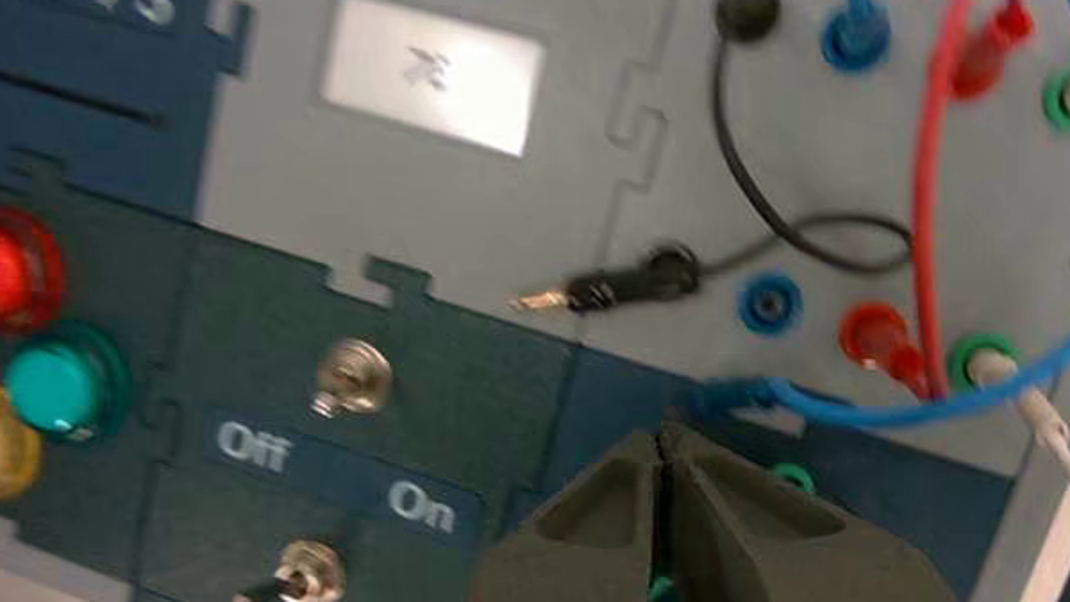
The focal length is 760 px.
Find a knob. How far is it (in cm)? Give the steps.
Pixel: (0, 267)
Endpoints: (0, 208), (0, 331)
Size in the image = 331 - 208 = 123 px
Real size ≈ 3.1 cm
Distance = focal length · real size / size in the image = 760 · 3.1 / 123 = 19.2 cm
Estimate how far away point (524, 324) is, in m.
0.174
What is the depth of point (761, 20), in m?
0.154
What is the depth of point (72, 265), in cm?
19.0
